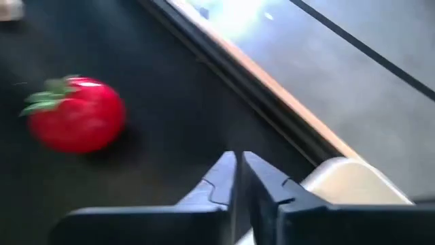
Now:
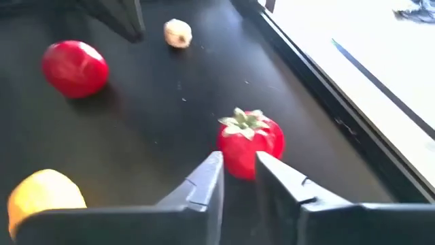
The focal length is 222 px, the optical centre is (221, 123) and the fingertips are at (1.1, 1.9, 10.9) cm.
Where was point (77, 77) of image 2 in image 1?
out of view
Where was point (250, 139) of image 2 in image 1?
[56, 110]
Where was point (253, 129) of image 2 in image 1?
[63, 97]
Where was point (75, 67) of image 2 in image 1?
out of view
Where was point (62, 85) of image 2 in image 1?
out of view
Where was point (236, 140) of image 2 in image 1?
[41, 115]
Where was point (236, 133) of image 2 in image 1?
[38, 108]
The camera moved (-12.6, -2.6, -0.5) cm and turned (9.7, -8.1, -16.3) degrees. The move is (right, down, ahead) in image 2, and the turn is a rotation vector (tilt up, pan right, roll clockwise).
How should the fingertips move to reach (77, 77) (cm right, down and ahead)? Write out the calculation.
Match in image 1: out of view, so can't triangulate
Estimated depth ~ 26.2 cm
Right of the camera ~ -17.2 cm
Down from the camera ~ -5.6 cm
Offset = (right, down, depth) - fingertips = (-17.2, -5.6, 26.2) - (1.1, 1.9, 10.9) = (-18.3, -7.5, 15.3) cm
Between the fingers? no
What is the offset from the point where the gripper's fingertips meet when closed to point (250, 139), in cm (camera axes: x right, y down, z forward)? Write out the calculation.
Match in image 1: (56, 110)
Lens distortion: small
With the camera's turn undone = (56, 110) rotated by (-9.7, 8.1, 16.3) degrees = (106, 109)
Parallax in x = 106 - 250 = -144 px
Pixels from centre = 106 - 221 = -115 px
Depth = (focal length * move right - pixels from centre * move ahead) / parallax = (222 * (-12.6) - (-115) * (-0.5)) / (-144) = (-2797.2 - 57.5) / (-144) = -2854.7 / (-144) = 19.8 cm
Right of the camera = (x - centre x) * depth / focal length = (250 - 221) * 19.8 / 222 = 2.6 cm
Down from the camera = (y - centre y) * depth / focal length = (139 - 123) * 19.8 / 222 = 1.4 cm
Offset = (right, down, depth) - fingertips = (2.6, 1.4, 19.8) - (1.1, 1.9, 10.9) = (1.5, -0.5, 8.9) cm
Between the fingers? no
